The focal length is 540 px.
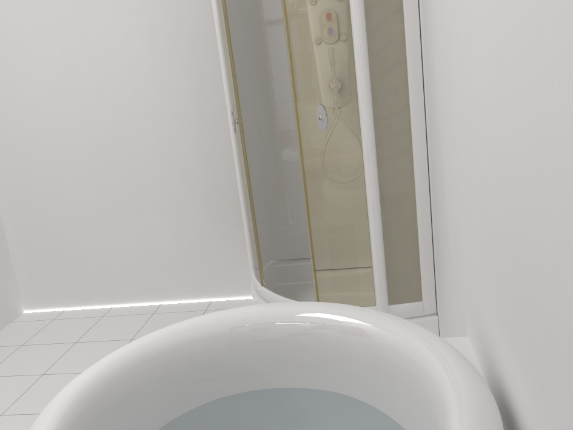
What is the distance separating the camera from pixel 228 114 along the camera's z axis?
2708mm

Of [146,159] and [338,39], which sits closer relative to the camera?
[338,39]

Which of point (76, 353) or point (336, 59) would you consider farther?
point (76, 353)

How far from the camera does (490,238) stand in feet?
3.83

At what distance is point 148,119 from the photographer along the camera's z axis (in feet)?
10.3

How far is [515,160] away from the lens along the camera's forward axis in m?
0.93

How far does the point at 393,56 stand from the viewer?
6.71 feet

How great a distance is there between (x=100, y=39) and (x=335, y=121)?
1.68 meters

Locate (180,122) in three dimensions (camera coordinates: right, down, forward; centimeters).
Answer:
(-61, -54, 312)

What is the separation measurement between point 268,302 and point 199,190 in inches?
36.0

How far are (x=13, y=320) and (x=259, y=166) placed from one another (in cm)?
190

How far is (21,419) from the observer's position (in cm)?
233

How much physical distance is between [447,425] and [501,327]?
0.84 feet

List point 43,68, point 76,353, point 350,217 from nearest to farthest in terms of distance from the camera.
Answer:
point 350,217, point 76,353, point 43,68

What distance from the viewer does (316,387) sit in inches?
59.5

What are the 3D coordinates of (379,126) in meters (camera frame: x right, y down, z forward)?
(0.37, -0.35, 2.11)

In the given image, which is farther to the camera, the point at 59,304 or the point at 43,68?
the point at 59,304

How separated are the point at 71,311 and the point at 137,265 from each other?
0.56 metres

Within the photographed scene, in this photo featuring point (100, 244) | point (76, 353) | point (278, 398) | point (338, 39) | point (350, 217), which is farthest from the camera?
point (100, 244)

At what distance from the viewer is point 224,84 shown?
2675 mm

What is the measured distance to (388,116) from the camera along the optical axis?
6.88 feet

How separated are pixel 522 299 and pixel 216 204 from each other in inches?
95.3

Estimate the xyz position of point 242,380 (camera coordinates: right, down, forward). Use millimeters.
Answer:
(-124, 470, 1533)
